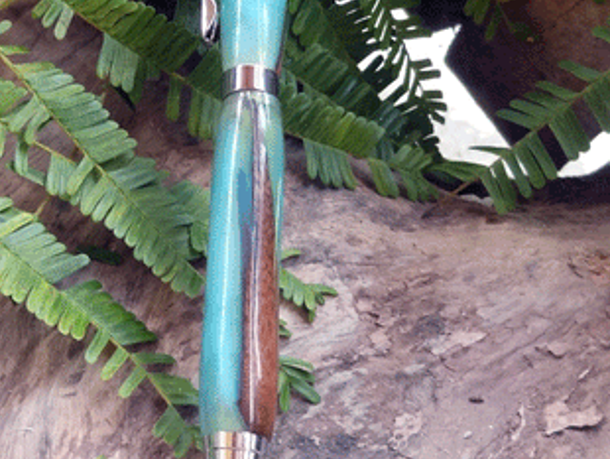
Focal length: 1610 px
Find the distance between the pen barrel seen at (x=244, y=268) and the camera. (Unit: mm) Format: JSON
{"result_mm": 240}
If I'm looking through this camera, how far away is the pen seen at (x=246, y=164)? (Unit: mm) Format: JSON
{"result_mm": 246}
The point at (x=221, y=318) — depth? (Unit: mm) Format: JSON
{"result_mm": 238}
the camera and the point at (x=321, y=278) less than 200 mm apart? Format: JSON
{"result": false}
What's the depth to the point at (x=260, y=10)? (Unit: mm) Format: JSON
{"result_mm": 256}
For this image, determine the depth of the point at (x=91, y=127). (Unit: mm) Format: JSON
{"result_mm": 253}
